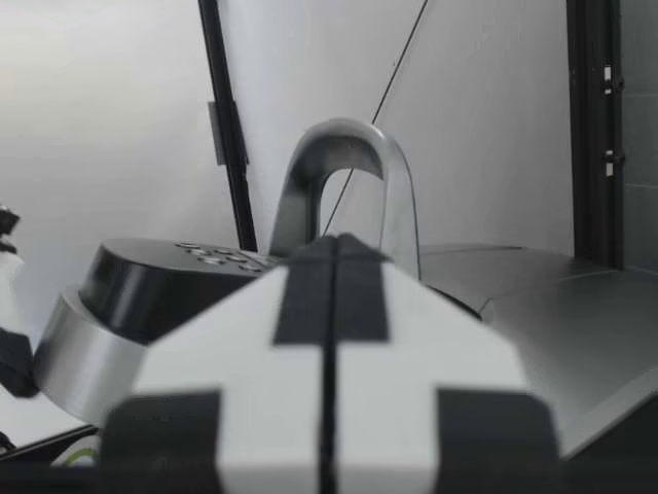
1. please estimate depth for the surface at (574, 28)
35.2 cm.
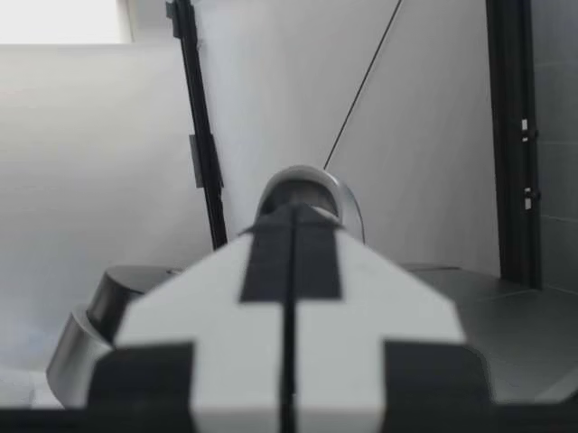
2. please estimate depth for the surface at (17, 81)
85.1 cm.
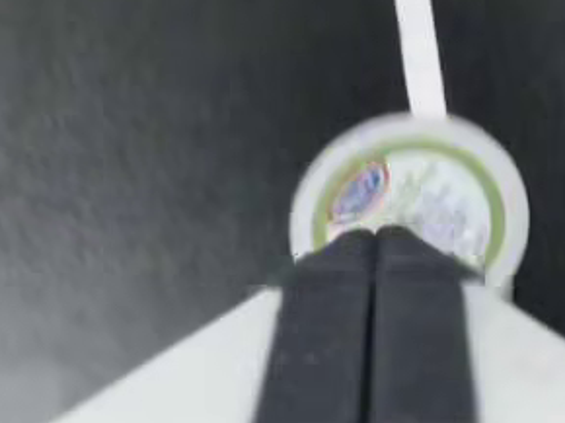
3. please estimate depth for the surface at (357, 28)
32.2 cm.
